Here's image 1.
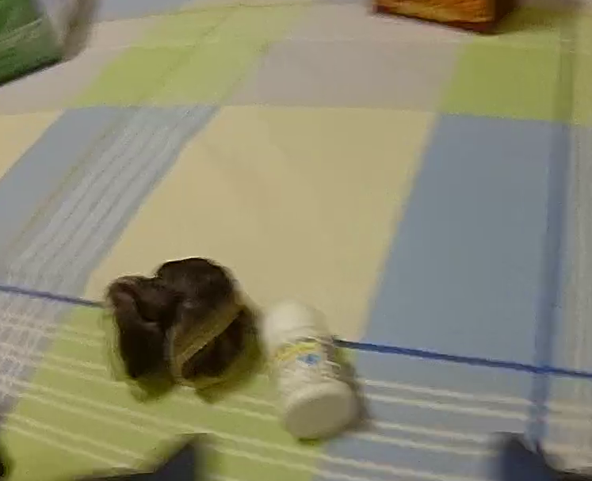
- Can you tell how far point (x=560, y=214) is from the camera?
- 27.5 centimetres.
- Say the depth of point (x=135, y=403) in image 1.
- 24.2 centimetres.
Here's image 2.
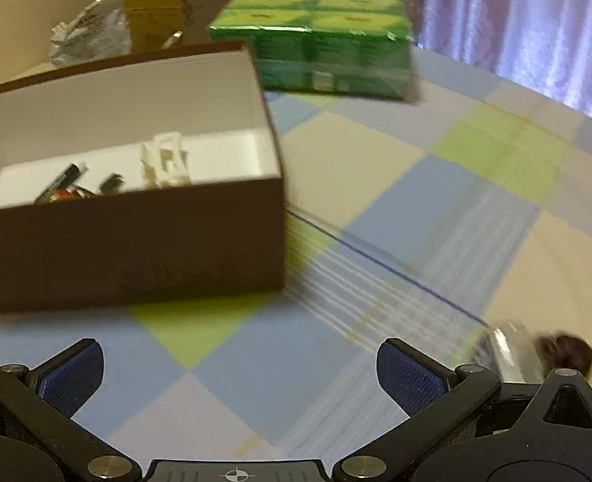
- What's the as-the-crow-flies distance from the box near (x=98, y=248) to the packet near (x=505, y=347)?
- 27.7 centimetres.
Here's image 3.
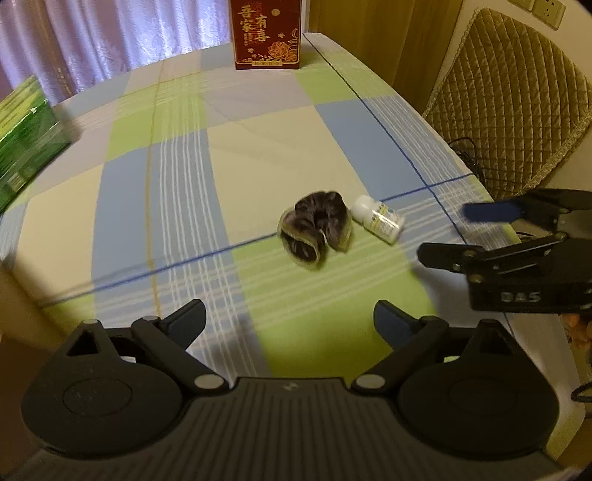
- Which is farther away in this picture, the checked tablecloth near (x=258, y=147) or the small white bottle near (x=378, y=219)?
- The checked tablecloth.
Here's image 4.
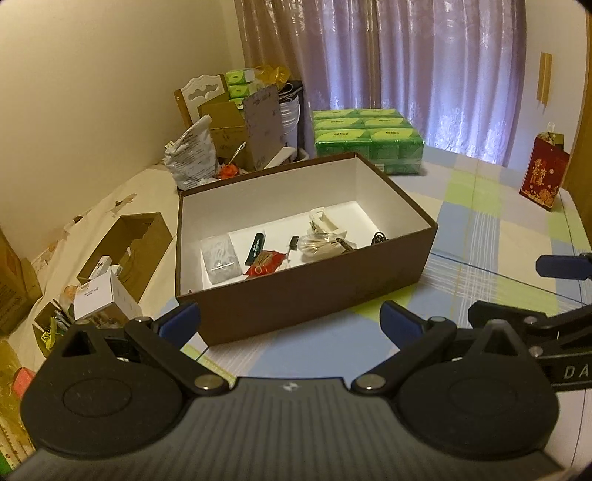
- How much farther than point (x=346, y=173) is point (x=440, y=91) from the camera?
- 75.0 centimetres.
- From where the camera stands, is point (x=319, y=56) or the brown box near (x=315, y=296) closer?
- The brown box near (x=315, y=296).
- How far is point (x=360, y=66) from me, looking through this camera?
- 137.2 centimetres.
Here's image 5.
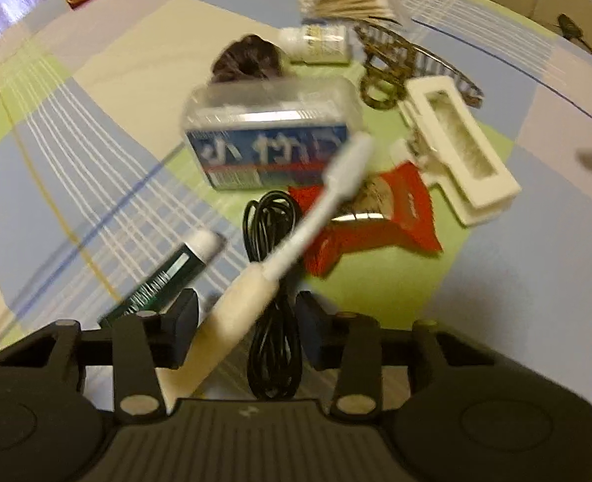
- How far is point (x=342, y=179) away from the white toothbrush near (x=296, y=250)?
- 3.3 centimetres.
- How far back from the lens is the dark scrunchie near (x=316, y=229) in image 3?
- 21.2 centimetres.
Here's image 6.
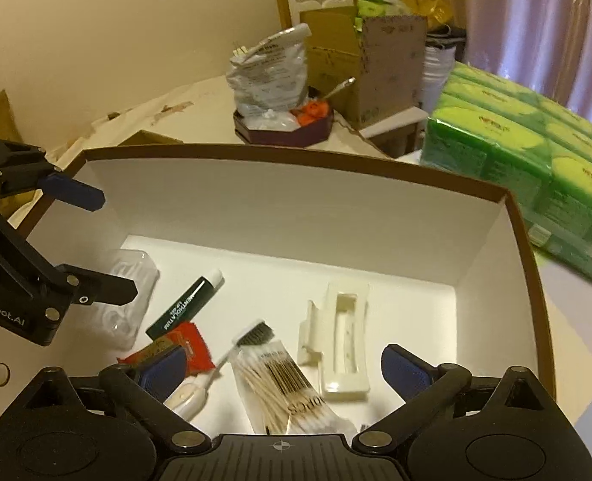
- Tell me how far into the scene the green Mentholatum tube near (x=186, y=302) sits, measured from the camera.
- 24.8 centimetres.
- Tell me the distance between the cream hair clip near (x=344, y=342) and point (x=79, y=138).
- 145.0 centimetres.
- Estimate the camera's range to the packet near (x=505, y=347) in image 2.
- 24.4 centimetres.
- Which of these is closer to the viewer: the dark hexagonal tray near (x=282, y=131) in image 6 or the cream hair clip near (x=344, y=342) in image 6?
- The cream hair clip.
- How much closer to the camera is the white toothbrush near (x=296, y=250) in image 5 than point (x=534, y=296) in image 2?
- 19.0 centimetres.
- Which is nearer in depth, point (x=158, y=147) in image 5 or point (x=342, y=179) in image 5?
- Point (x=342, y=179) in image 5.
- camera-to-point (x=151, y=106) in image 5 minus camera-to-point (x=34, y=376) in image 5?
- 18.5 centimetres.
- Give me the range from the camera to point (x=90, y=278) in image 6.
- 13.8 centimetres.
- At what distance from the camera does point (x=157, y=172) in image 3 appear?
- 28.0 centimetres.
